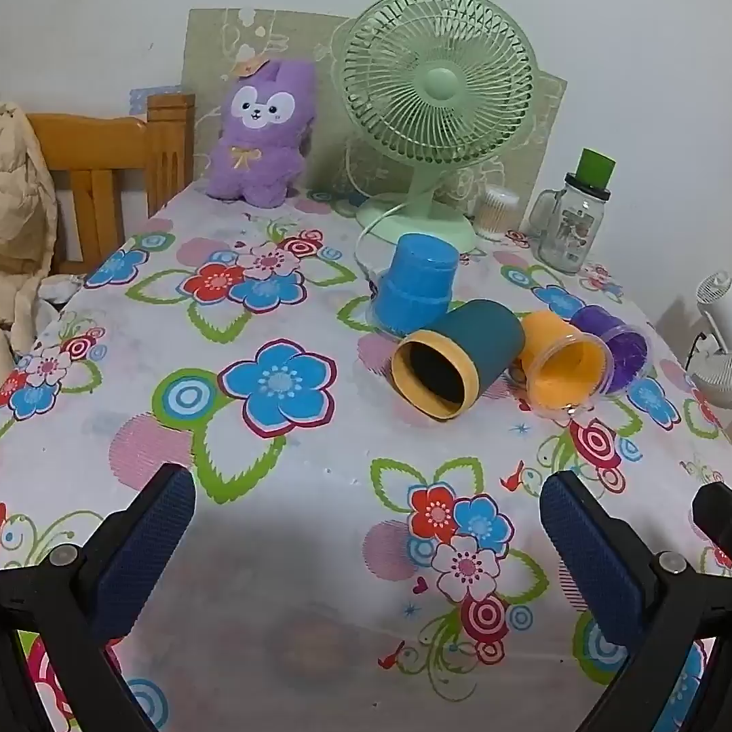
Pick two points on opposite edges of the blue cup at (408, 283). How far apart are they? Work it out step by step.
Physical size ~ 6.1 cm
Edge pixels: (381, 277), (451, 295)
Size in the image = sqrt((451 - 381)**2 + (295 - 277)**2) = 72 px
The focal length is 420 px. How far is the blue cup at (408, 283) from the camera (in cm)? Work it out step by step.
Depth = focal length * physical size / size in the image = 420 * 6.1 / 72 = 35.6 cm
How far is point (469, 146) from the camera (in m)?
0.42
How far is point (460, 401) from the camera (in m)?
0.30
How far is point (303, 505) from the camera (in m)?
0.23
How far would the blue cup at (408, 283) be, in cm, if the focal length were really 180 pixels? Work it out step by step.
Depth = focal length * physical size / size in the image = 180 * 6.1 / 72 = 15.2 cm
